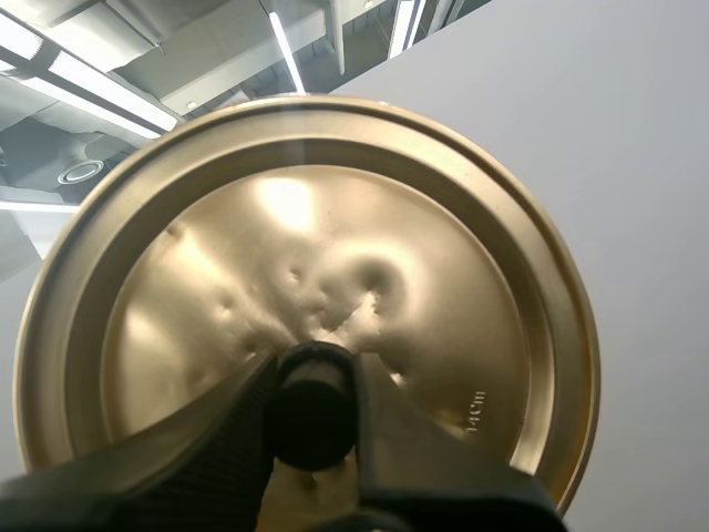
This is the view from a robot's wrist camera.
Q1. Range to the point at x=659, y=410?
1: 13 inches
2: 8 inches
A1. 1

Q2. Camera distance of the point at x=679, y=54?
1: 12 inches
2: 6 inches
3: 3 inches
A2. 1

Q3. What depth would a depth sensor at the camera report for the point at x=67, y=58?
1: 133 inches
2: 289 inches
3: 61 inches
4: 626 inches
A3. 3

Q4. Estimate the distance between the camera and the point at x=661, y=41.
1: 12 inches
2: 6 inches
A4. 1

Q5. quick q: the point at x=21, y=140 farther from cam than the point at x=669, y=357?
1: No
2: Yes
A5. 2

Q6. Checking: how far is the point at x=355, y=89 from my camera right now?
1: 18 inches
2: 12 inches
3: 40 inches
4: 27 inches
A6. 2

